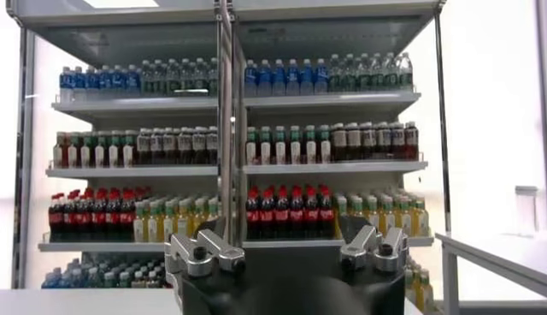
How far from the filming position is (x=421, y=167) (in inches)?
52.67

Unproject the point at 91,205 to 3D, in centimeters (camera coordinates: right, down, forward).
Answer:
(-89.7, 21.7, 135.8)

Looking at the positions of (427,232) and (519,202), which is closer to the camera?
(519,202)

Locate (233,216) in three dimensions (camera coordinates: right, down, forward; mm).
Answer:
(-190, 243, 1250)

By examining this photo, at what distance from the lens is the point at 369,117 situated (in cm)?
165.5

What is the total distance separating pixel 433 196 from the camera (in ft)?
5.591

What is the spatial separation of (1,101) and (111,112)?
1200 millimetres

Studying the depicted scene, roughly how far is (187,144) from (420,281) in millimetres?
1258

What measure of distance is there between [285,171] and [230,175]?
265 millimetres

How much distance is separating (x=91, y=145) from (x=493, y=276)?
252.2 cm

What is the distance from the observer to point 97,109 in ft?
4.690

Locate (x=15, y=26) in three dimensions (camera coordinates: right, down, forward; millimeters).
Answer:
(-1869, -955, 2023)

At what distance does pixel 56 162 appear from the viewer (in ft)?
4.599

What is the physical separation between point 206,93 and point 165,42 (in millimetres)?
401

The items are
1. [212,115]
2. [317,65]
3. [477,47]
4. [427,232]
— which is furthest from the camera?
[477,47]

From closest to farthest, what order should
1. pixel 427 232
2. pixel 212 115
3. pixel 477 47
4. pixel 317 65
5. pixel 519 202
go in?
1. pixel 519 202
2. pixel 427 232
3. pixel 317 65
4. pixel 212 115
5. pixel 477 47

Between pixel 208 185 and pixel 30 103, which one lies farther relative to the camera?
pixel 30 103

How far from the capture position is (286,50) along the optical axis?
1.648m

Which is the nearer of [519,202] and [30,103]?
[519,202]

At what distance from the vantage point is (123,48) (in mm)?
1604

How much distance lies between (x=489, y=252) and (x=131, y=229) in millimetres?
1446

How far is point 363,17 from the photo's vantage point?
1.351m

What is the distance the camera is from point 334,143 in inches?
54.07
